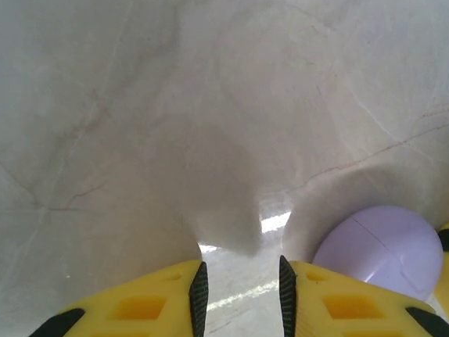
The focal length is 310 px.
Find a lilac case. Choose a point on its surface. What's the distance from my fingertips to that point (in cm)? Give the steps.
Where the fingertips would meet: at (244, 276), depth ≈ 9.3 cm
Lilac case: at (379, 249), depth ≈ 9.4 cm
Ahead = object depth - fingertip depth = 9.4 - 9.3 = 0.1 cm
Right of the fingertips ≈ 4.2 cm
Down from the fingertips ≈ -0.8 cm
Distance = sqrt(ahead^2 + right^2 + down^2) = sqrt(0.1^2 + 4.2^2 + (-0.8)^2) = 4.3 cm
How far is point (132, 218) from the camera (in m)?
0.08
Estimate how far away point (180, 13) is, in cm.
6.8
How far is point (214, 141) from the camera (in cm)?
8.2
